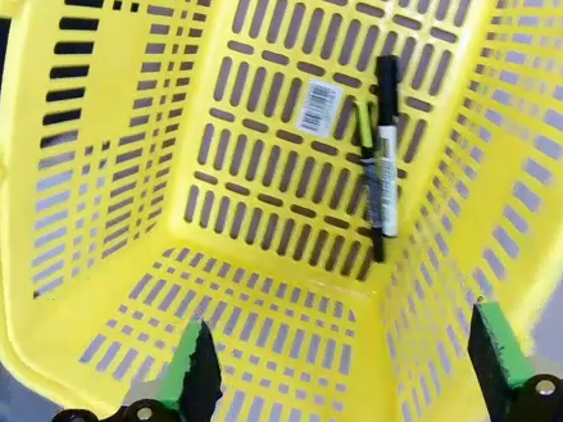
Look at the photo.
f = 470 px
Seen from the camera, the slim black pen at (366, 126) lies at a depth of 12.7 in.
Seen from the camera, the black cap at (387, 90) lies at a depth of 12.1 in.
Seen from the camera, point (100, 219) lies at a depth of 11.4 in.
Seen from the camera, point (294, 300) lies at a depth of 14.0 in.
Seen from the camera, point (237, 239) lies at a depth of 15.1 in.
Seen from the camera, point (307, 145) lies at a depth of 13.5 in.
